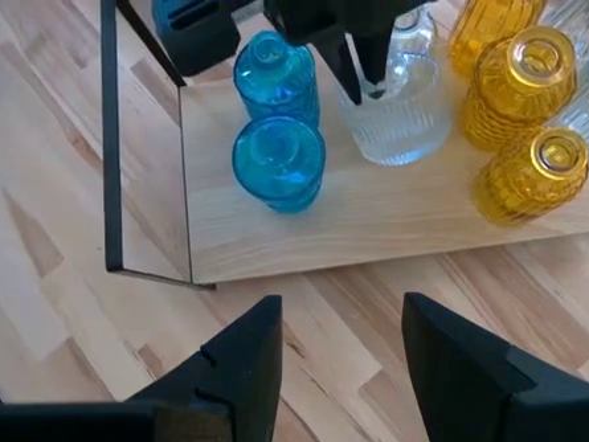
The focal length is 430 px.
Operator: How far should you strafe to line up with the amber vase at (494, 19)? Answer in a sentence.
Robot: I need to move sideways to line up with the amber vase at (494, 19), and the move is 5.3 in right.
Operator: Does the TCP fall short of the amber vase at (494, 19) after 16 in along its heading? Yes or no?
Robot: no
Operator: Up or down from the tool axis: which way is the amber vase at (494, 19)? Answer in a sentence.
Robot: In gripper coordinates, pointing straight at the amber vase at (494, 19) requires the gripper to move up.
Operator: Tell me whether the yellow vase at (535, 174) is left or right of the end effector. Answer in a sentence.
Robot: The lateral correction needed for the yellow vase at (535, 174) is to the right.
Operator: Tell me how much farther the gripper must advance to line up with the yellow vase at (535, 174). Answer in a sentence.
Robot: Looking down the gripper's axis, the fingertips are behind the yellow vase at (535, 174) by 7.5 in.
